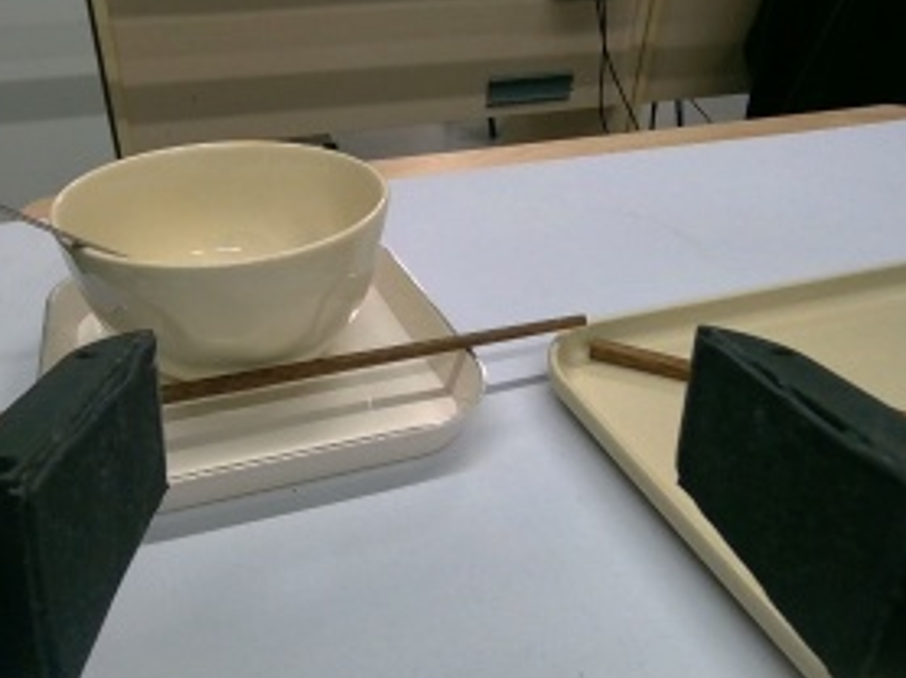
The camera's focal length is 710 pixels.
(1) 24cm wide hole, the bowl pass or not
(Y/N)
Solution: Y
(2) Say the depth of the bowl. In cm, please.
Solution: 31.3cm
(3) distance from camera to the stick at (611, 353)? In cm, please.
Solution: 27.4cm
